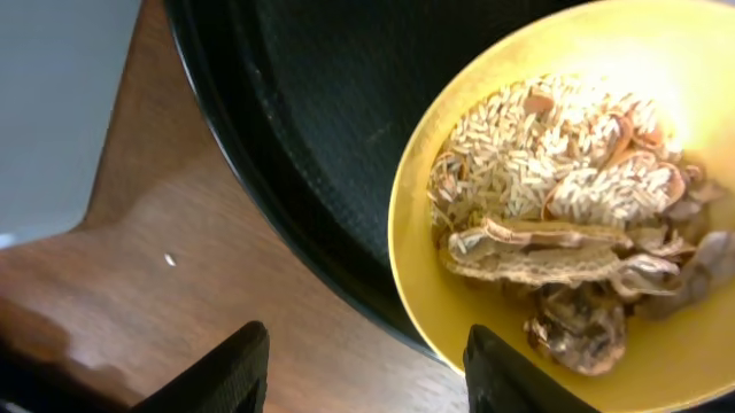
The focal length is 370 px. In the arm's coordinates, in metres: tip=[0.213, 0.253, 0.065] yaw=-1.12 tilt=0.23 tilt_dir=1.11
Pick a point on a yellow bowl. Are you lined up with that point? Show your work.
Yellow bowl: at (657, 44)
Where the gripper would land: (388, 241)
Error right in the picture ≈ 0.080 m
Error up in the picture ≈ 0.077 m
Picture right, in the arm's axes = (cos(yaw), sin(yaw)) = (cos(-1.12), sin(-1.12)) = (0.436, -0.900)
Picture up, in the arm's axes = (-sin(yaw), cos(yaw)) = (0.900, 0.436)
Move = error right * picture right + error up * picture up = 0.080 * (0.436, -0.900) + 0.077 * (0.900, 0.436) = (0.104, -0.038) m
Goal = tip + move = (0.213, 0.253) + (0.104, -0.038) = (0.317, 0.215) m
Distance to move = sqrt(0.104^2 + (-0.038)^2) = 0.111 m
Lined up (within 0.02 m)? 0.111 >= 0.02, so no
